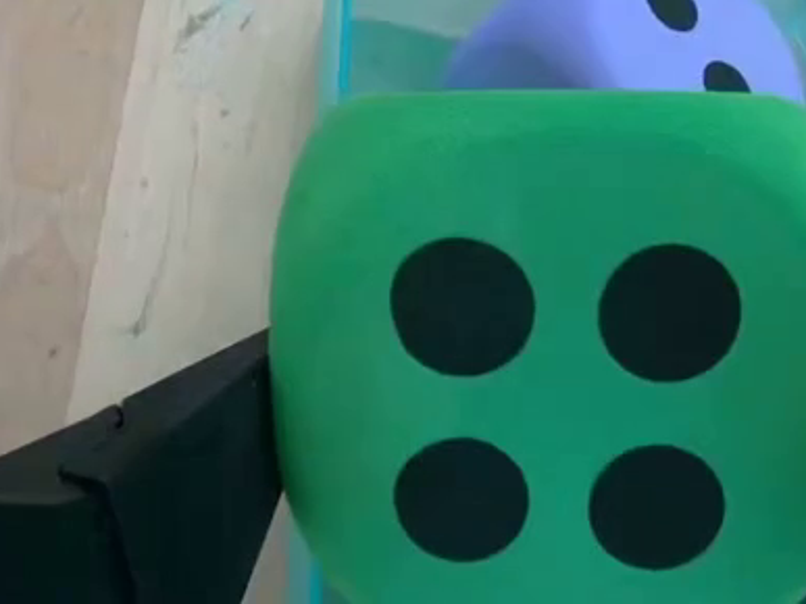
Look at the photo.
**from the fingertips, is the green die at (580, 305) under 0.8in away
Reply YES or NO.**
NO

